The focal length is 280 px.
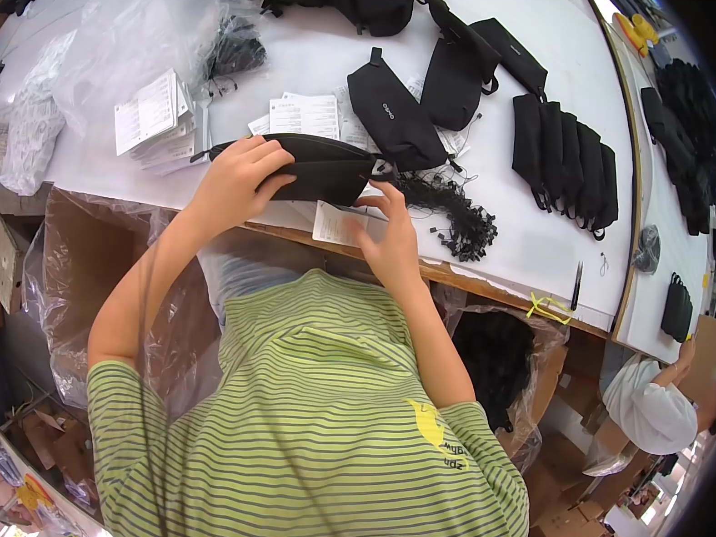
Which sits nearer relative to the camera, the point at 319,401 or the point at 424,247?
the point at 319,401

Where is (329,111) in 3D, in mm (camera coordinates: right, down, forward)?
(-36, -232, 366)

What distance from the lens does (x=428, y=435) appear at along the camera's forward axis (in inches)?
8.74

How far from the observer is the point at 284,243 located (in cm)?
51.3

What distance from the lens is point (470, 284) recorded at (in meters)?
0.438

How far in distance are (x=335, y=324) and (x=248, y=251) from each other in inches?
9.44

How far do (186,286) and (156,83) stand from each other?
552 millimetres

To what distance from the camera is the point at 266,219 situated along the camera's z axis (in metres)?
0.386

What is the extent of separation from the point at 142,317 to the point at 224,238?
266mm

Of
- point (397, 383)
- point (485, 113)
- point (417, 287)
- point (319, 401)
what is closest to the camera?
point (319, 401)

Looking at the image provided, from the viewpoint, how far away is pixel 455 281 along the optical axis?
43.7 cm

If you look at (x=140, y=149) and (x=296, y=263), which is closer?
(x=140, y=149)

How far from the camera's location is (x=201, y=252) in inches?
19.18

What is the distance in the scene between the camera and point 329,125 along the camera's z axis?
14.49 inches

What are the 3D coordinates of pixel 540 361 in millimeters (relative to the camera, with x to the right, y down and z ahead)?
(689, 334, 839)

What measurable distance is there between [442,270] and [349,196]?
0.628ft

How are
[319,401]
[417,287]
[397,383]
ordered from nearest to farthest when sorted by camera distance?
[319,401], [397,383], [417,287]

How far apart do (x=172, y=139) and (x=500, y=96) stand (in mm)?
555

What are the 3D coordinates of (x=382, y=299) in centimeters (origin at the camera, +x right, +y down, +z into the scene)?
(3.9, 4.9, 44.5)

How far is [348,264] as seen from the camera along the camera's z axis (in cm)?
49.7

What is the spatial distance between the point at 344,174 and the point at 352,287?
0.181 m

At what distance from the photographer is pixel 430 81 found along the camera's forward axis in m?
0.356

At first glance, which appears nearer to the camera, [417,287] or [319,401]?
[319,401]
